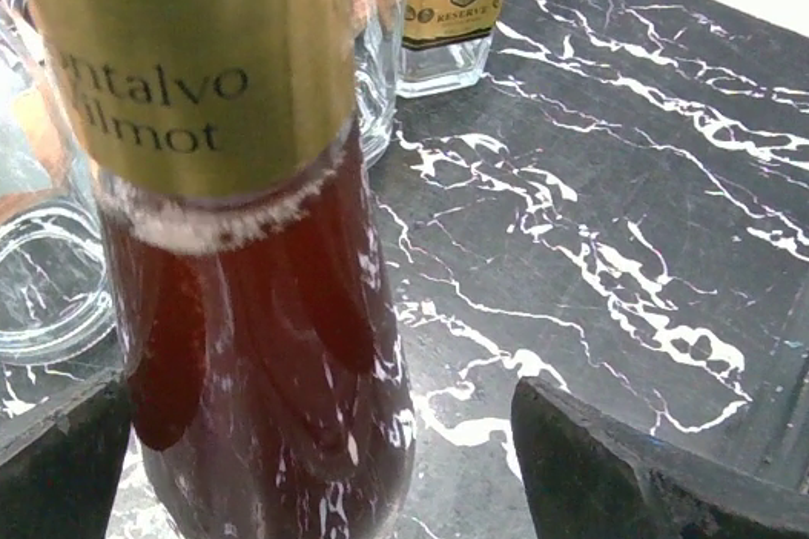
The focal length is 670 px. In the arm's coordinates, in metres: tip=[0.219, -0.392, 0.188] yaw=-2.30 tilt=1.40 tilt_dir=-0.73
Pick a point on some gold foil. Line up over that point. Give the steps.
Gold foil: pixel (195, 23)
Going straight down, the gripper lands at: (319, 389)
Gap right in the image ≈ -0.012 m
Gap up in the image ≈ -0.005 m (as if seen from straight overhead; perspective puts the point's pixel above the landing spot)
Image right, in the arm's axes = (cos(yaw), sin(yaw)) = (cos(-2.30), sin(-2.30)) = (-0.666, -0.746)
Image up, in the arm's axes = (-sin(yaw), cos(yaw)) = (0.746, -0.666)
Move = gap right × image right + gap up × image up = -0.012 × (-0.666, -0.746) + (-0.005) × (0.746, -0.666) = (0.004, 0.012) m
Target = tip + move = (0.219, -0.392) + (0.004, 0.012) = (0.223, -0.380) m
Length of the move = √(0.004² + 0.012²) = 0.013 m
Lined up before moving (within 0.02 m)? 0.013 < 0.02, so yes
